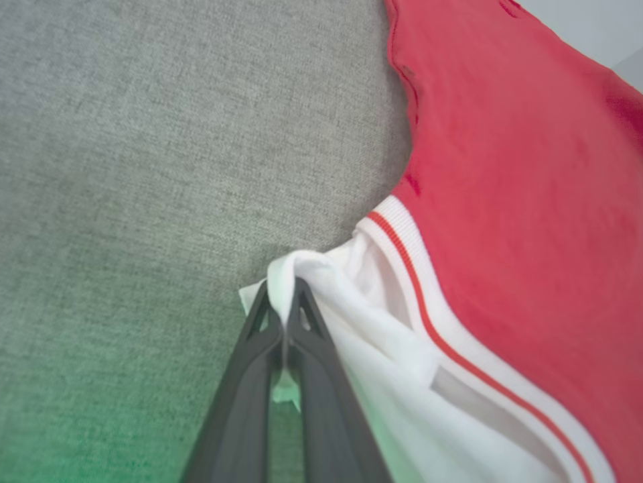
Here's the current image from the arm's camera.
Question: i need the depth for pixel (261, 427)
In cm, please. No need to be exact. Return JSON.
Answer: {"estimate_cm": 6}

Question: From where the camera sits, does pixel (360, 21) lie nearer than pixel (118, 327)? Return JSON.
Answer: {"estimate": false}

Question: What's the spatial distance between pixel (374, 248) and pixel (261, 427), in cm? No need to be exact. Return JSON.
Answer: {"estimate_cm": 7}

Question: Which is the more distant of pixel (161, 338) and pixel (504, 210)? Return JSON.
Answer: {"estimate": "pixel (504, 210)"}

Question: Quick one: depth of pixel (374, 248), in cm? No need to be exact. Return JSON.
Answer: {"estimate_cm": 12}

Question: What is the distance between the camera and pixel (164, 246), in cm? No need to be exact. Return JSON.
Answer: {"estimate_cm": 9}

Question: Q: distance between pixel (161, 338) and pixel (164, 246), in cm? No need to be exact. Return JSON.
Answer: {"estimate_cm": 3}

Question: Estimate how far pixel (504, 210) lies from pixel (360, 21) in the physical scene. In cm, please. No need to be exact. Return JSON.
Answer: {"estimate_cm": 12}

